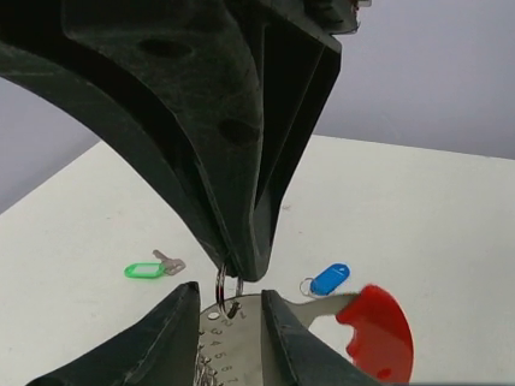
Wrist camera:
If a cloth is pulled across the picture starting from the right edge, which gets covered first: the blue key @ (335,274) or the green key @ (142,268)? -> The blue key.
If the blue key @ (335,274) were moved slightly rightward in the frame, would it get farther from the green key @ (142,268) in the image? -> Yes.
To push the silver key @ (171,265) off the farther of the photo's left and right edges, which side of it do I poke, right or left? -> Left.
If the photo were flipped vertically, which side would the silver key @ (171,265) be on, left or right? -> Left.
